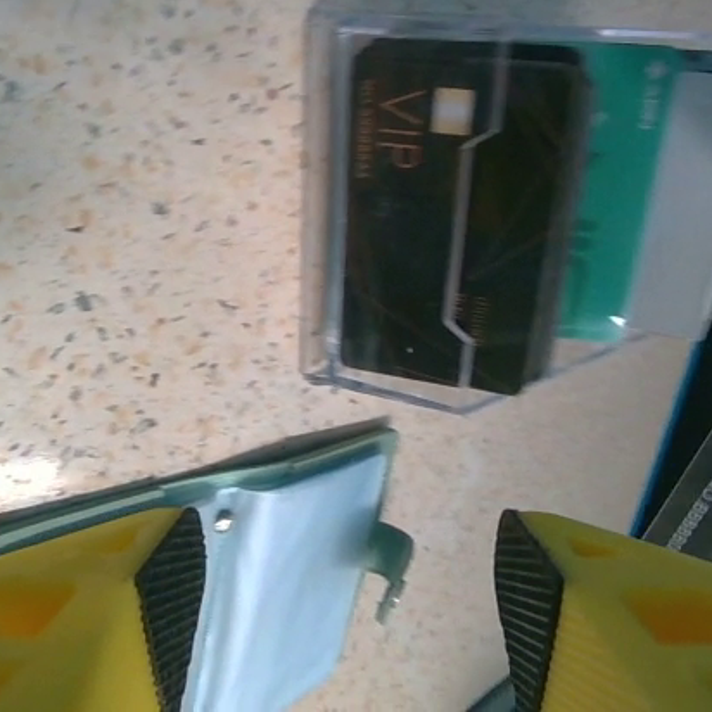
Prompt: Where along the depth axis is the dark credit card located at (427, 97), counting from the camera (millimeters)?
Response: 165

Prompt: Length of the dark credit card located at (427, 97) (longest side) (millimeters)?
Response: 89

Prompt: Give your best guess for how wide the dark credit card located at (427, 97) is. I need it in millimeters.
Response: 57

